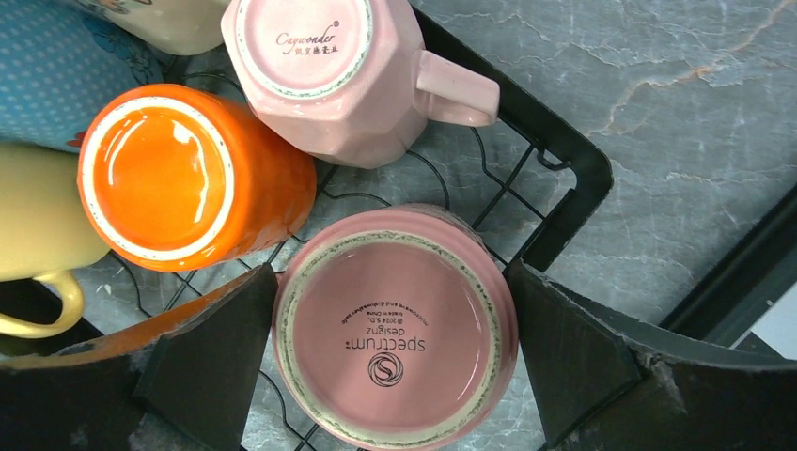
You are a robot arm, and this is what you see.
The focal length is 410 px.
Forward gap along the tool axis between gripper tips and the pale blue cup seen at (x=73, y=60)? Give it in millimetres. 107
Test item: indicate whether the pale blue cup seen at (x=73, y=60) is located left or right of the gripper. left
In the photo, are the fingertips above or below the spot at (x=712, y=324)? above
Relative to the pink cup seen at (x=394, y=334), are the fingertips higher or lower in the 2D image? higher
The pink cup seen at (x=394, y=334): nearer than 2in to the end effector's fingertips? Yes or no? yes
